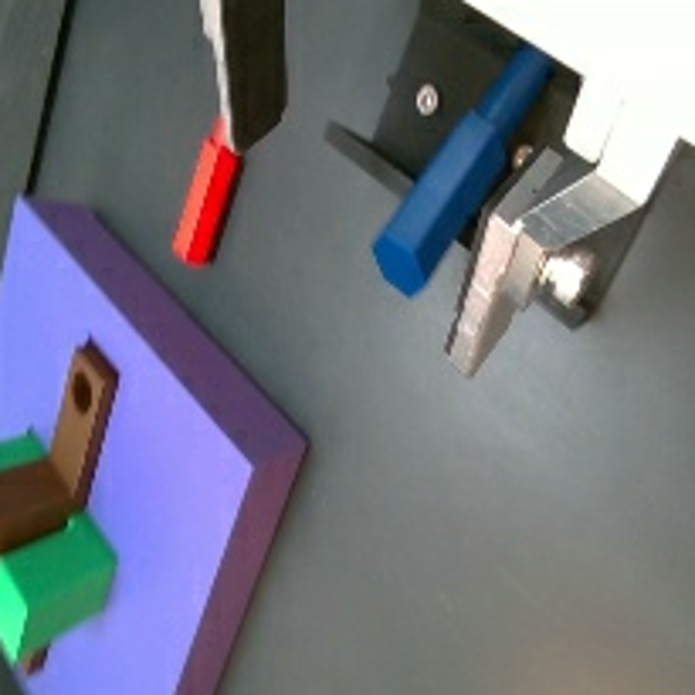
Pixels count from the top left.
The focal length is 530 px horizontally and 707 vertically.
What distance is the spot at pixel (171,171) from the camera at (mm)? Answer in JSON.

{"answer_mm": 344}

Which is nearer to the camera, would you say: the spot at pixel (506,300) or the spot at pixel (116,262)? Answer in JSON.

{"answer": "spot at pixel (506,300)"}

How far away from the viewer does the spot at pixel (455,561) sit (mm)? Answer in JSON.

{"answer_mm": 265}

